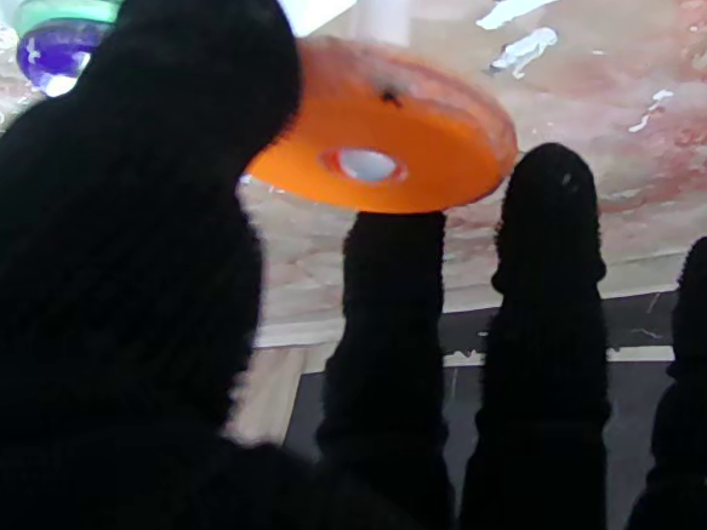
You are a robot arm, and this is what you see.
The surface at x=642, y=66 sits 10 inches from the camera.
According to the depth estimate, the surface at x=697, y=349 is 5 inches from the camera.
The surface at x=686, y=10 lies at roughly 8 inches from the camera.
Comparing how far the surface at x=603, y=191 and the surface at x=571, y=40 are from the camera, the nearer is the surface at x=571, y=40.
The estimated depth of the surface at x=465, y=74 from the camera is 11 inches.
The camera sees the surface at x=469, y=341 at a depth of 26 inches.
